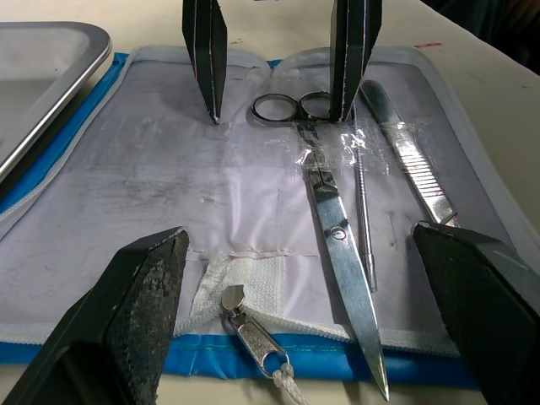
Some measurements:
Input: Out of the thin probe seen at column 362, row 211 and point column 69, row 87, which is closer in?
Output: the thin probe seen at column 362, row 211
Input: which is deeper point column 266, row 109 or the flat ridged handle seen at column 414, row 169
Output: point column 266, row 109
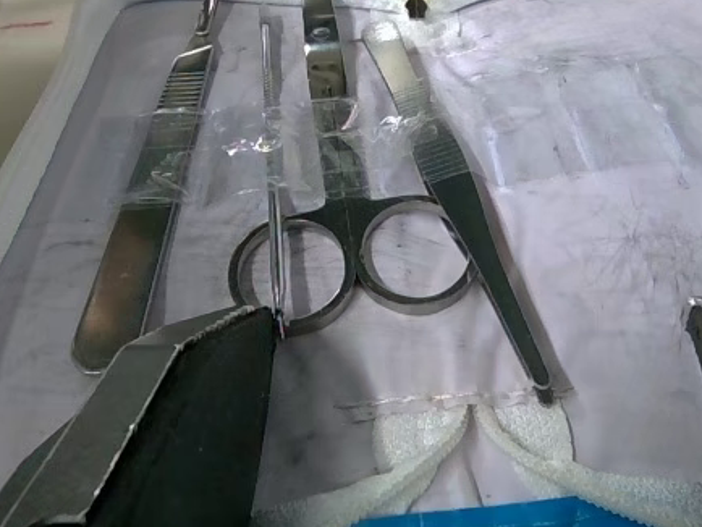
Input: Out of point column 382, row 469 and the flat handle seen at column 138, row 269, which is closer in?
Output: point column 382, row 469
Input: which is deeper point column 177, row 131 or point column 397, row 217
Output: point column 177, row 131
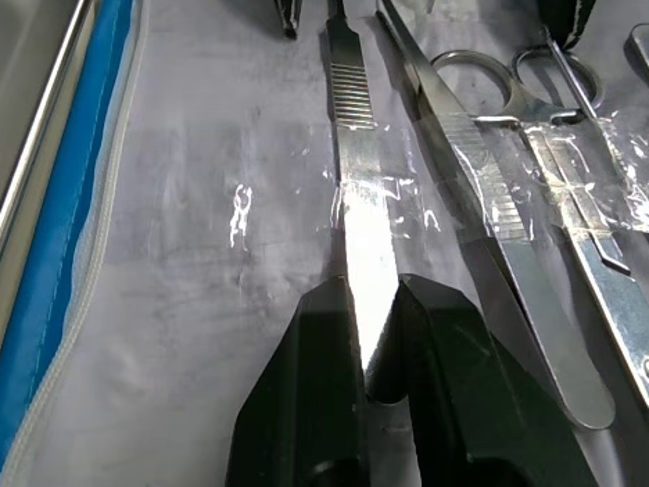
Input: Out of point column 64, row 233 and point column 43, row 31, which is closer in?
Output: point column 64, row 233
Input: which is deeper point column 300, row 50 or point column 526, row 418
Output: point column 300, row 50
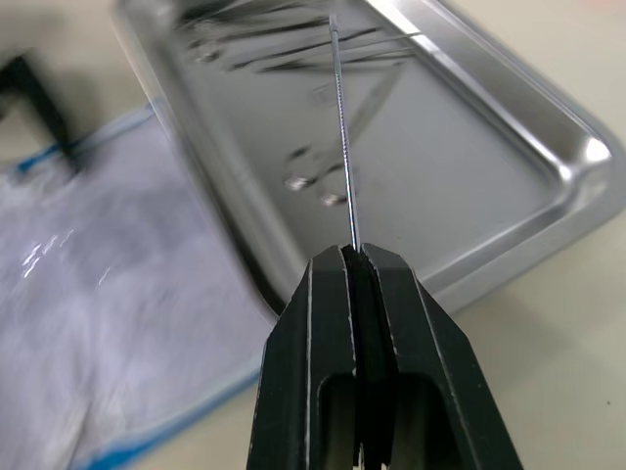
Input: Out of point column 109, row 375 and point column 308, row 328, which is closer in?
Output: point column 308, row 328
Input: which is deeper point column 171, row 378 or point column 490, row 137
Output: point column 490, row 137
